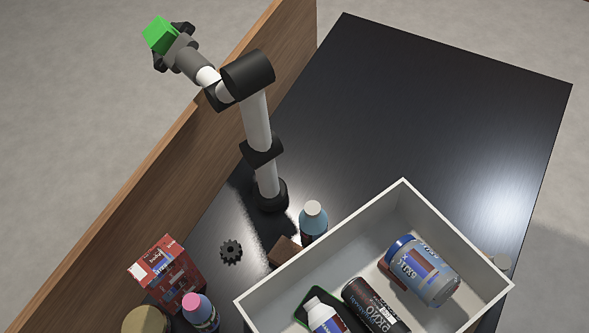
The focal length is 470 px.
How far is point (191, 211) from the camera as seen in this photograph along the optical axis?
1.147m

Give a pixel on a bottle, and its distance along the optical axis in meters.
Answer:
[200, 312], 0.789 meters

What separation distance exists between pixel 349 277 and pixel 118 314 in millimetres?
512

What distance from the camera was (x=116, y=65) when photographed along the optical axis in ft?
7.771

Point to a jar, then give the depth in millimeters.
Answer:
(421, 271), 798 millimeters

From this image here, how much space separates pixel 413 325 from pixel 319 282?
0.609ft

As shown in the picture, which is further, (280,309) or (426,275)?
(280,309)

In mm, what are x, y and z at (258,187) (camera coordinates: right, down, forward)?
(-76, 44, 987)

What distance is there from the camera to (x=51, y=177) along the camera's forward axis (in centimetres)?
203.8

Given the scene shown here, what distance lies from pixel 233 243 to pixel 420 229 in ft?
1.221

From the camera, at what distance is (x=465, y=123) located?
1086 millimetres

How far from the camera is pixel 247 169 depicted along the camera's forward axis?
3.455ft

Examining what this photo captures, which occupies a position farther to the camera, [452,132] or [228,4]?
[228,4]

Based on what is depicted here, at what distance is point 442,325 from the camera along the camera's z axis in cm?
85.4

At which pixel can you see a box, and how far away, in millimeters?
[167, 273], 778 millimeters

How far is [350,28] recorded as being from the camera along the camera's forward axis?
1268mm

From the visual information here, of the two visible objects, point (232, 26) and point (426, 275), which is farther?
point (232, 26)

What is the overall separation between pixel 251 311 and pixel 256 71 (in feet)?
1.447

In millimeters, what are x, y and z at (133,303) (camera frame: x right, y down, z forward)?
(-362, 309, 1068)

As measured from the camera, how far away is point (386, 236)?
3.110 feet
